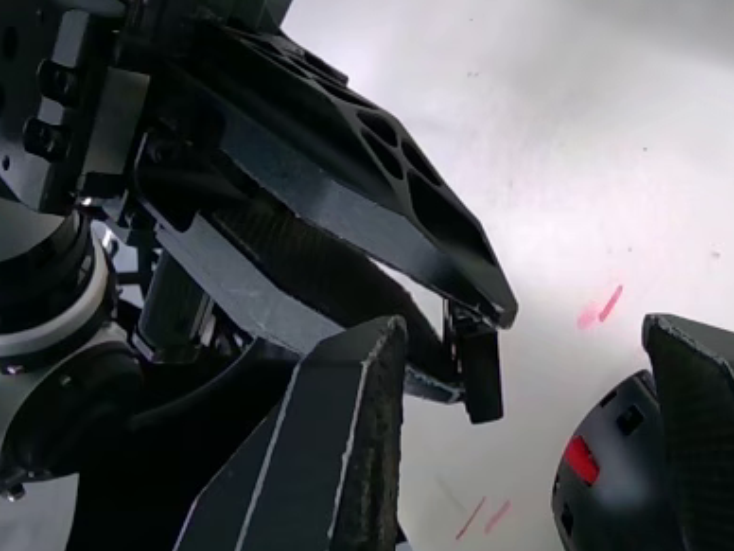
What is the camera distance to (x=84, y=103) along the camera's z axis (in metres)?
0.126

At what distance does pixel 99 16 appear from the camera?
0.121m

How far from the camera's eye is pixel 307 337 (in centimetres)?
12.5

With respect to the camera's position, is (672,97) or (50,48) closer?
(50,48)

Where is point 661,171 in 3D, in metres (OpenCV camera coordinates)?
(0.099, -0.035, 0.241)

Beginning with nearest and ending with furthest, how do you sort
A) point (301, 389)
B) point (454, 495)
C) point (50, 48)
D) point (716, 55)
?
point (301, 389) < point (50, 48) < point (716, 55) < point (454, 495)

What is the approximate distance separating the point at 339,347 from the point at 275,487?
0.071 feet

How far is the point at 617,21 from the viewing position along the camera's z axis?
0.281 metres

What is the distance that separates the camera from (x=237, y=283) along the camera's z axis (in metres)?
0.132

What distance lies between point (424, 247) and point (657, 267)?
14.8 centimetres

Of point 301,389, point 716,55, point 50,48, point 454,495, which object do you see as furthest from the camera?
point 454,495

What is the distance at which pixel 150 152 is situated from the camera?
0.133 m

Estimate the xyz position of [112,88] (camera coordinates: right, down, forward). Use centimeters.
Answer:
(-4.2, -3.1, 12.7)

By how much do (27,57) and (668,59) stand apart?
20.8 cm

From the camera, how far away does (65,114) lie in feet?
0.410

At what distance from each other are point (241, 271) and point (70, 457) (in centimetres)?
21.3

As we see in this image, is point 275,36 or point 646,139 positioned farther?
point 646,139

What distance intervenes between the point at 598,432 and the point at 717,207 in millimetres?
81

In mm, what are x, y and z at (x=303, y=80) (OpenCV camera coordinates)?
(-10, -32, 125)

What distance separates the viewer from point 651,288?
0.230 metres

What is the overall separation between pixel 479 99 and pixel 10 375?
0.748ft

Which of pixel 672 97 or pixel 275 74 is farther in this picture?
pixel 672 97

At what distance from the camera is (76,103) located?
125 mm
